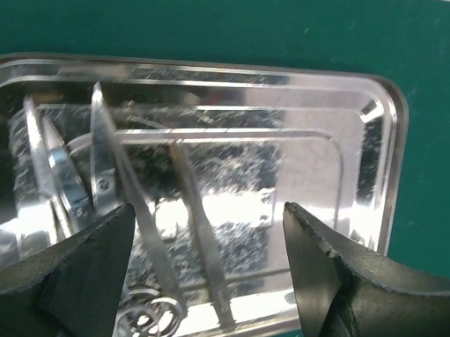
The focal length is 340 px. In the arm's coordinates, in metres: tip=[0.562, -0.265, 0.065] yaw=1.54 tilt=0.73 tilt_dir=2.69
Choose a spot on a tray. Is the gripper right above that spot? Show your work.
Tray: at (364, 113)
Spot straight below the gripper: (186, 184)
Error right in the picture ≈ 0.115 m
Error up in the picture ≈ 0.037 m
Picture right, in the arm's axes = (cos(yaw), sin(yaw)) = (cos(1.54), sin(1.54)) = (0.031, 1.000)
Picture up, in the arm's axes = (-sin(yaw), cos(yaw)) = (-1.000, 0.031)
Move = error right · picture right + error up · picture up = 0.115 · (0.031, 1.000) + 0.037 · (-1.000, 0.031) = (-0.033, 0.116) m
Goal = tip + move = (0.562, -0.265) + (-0.033, 0.116) = (0.529, -0.149) m
Distance to move = √((-0.033)² + 0.116²) = 0.121 m
Lined up (within 0.02 m)? 0.121 ≥ 0.02, so no
